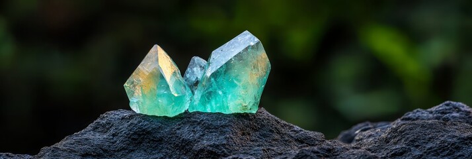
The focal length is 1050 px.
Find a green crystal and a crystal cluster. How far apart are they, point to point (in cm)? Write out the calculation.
Green crystal: at (233, 77), depth ≈ 43.2 cm
Crystal cluster: at (202, 80), depth ≈ 43.6 cm
Difference across the image ≈ 1.3 cm
Depth difference = 43.6 − 43.2 = 0.4 cm
Distance = √(difference across the image² + depth difference²) = √(1.3² + 0.4²) = 1.4 cm
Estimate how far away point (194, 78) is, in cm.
44.5
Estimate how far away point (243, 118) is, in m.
0.43
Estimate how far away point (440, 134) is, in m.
0.42
